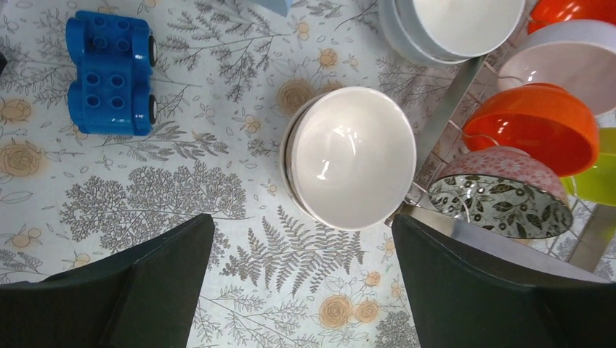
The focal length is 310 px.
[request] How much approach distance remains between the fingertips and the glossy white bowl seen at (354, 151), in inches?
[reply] approx. 5.1 inches
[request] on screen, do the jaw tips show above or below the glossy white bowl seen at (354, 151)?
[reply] below
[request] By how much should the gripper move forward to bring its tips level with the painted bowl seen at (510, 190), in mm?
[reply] approx. 115 millimetres
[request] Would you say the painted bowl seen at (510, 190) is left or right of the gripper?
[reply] right
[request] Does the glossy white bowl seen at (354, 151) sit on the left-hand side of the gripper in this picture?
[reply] no
